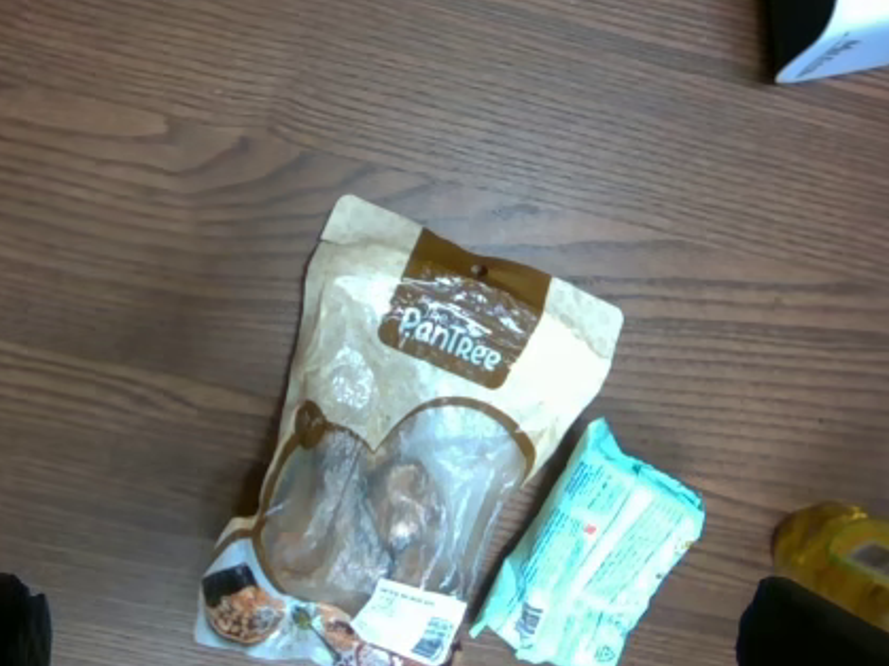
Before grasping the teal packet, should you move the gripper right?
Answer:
Yes.
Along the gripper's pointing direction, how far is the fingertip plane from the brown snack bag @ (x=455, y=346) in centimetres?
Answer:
23.8 cm.
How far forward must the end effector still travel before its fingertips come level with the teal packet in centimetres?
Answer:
19.8 cm.
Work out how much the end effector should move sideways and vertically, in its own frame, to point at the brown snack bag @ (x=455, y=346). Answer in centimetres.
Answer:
Right by 4.1 cm / down by 6.4 cm.
